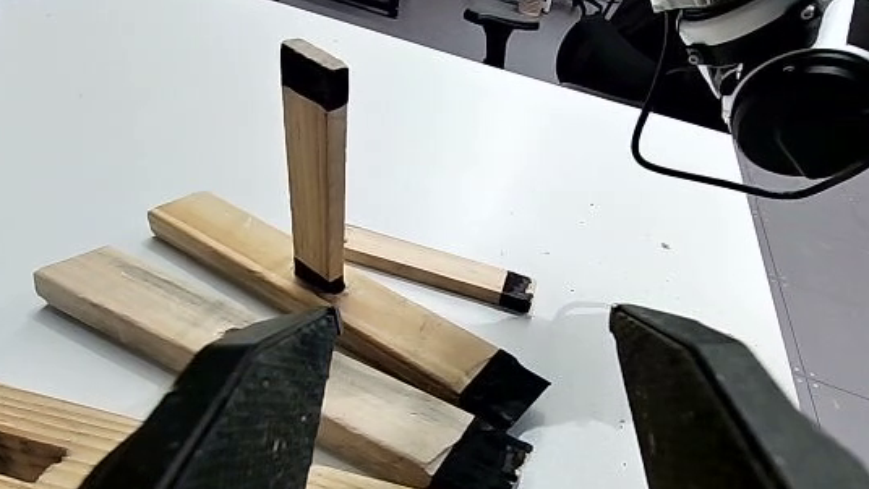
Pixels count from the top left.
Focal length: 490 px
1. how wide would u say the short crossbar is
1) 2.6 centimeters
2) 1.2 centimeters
1) 2.6 centimeters
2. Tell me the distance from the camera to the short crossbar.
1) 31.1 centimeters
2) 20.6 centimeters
2) 20.6 centimeters
